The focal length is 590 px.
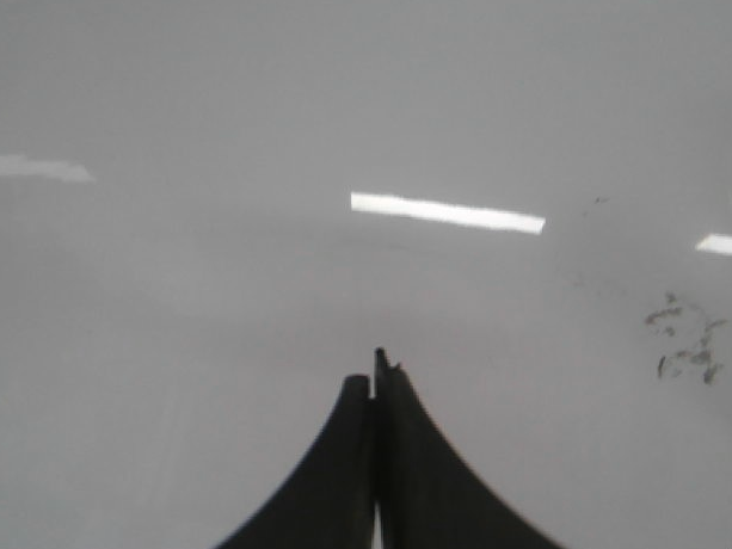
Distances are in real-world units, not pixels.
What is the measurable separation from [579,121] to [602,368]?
0.539 ft

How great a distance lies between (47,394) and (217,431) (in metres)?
0.12

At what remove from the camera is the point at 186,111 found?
39.4cm

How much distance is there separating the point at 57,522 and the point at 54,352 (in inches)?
4.76

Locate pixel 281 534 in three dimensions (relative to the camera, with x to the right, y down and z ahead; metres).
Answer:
(-0.009, 0.029, 0.066)

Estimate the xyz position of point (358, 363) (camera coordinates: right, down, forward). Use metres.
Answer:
(-0.005, 0.060, 0.402)

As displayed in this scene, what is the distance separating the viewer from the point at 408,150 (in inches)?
15.36

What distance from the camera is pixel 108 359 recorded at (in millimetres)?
410

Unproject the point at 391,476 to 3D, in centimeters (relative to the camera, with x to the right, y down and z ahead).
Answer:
(0.4, 2.8, 8.4)

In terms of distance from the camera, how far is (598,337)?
395 millimetres

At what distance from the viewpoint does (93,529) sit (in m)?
0.42

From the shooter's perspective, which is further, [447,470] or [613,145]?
[613,145]

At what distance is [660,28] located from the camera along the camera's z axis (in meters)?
0.38

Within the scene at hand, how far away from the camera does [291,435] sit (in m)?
0.41

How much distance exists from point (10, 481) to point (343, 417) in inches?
16.87

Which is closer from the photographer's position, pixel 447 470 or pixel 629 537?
pixel 447 470

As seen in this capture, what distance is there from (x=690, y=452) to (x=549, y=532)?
108mm

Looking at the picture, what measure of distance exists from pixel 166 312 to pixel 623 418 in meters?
0.32

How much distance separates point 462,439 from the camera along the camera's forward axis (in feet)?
1.32

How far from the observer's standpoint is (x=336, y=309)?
40.0cm
